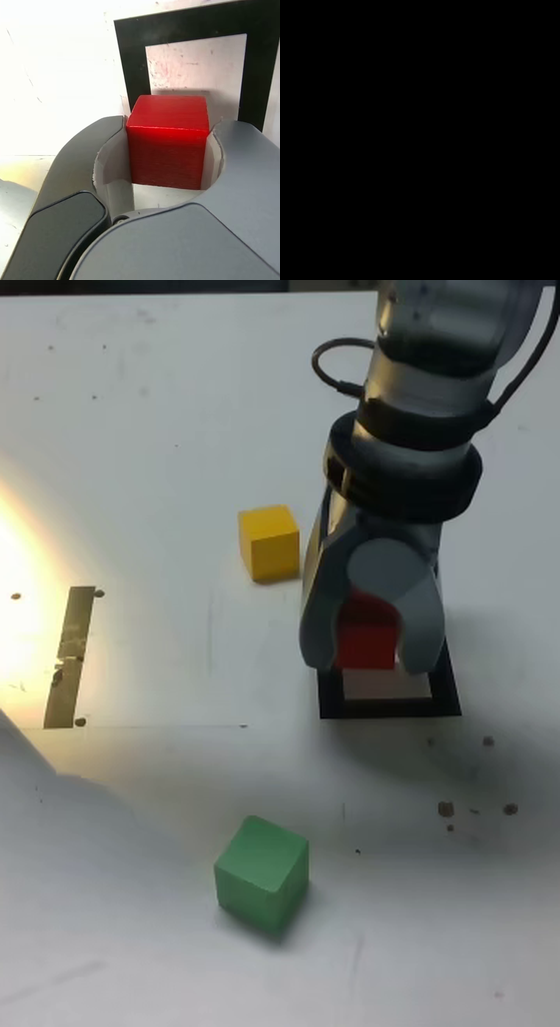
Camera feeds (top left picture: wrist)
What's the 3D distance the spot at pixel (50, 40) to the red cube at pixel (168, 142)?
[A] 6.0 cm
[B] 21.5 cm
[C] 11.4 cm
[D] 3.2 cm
C
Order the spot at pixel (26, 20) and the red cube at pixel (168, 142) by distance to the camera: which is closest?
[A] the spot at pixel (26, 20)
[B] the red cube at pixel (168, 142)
B
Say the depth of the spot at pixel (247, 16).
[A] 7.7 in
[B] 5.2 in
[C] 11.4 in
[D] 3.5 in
B
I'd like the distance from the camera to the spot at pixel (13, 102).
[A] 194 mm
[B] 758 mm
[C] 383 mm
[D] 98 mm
A
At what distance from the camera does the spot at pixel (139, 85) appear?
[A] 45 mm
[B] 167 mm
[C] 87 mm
B
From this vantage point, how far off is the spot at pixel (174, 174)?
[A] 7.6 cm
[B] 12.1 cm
B
